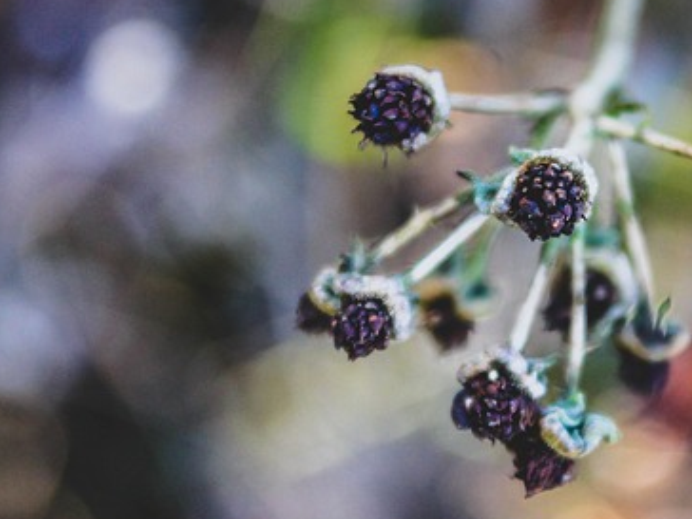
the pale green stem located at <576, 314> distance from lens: 16.7 cm.
